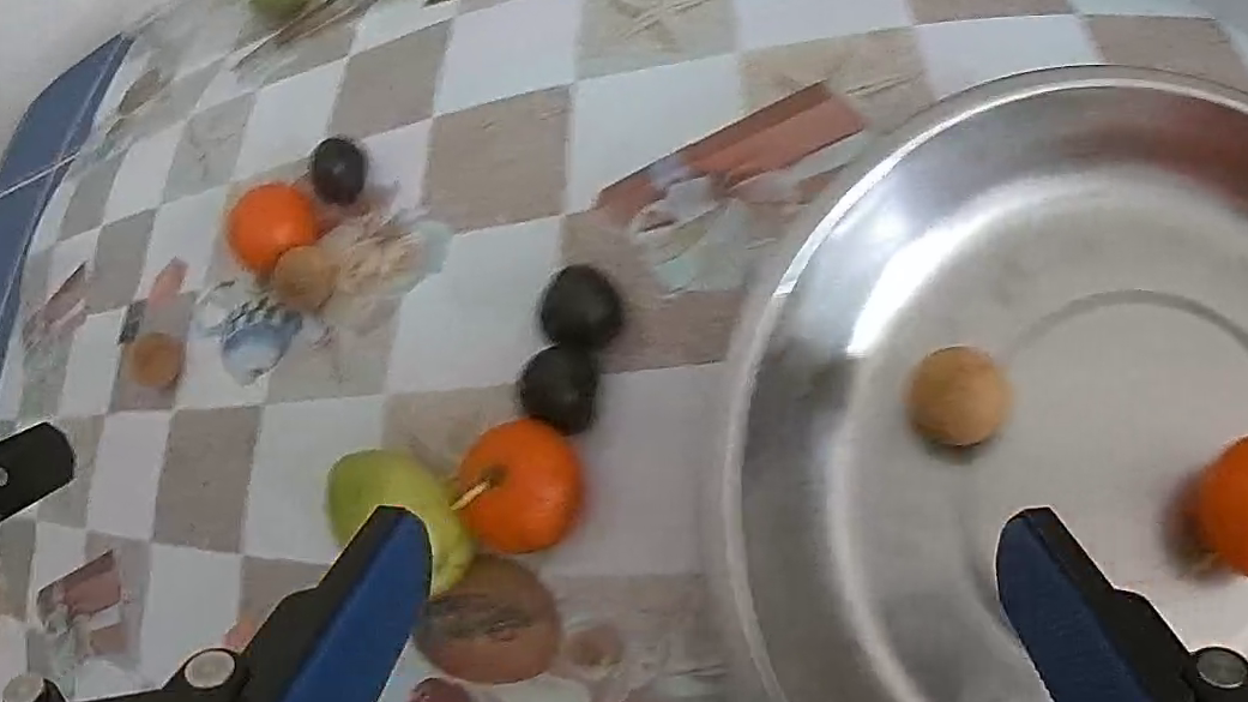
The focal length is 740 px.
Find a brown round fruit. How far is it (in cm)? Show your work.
Position in the image: (959, 394)
Opposite edges: (945, 452), (971, 348)
Size in pixels = √((971 - 945)² + (452 - 348)²) = 107 px
True size ≈ 2.8 cm
Distance from the camera = focal length · true size / size in pixels = 740 · 2.8 / 107 = 19.4 cm
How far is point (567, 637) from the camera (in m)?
0.194
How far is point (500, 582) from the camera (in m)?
0.205
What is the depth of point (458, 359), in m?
0.243
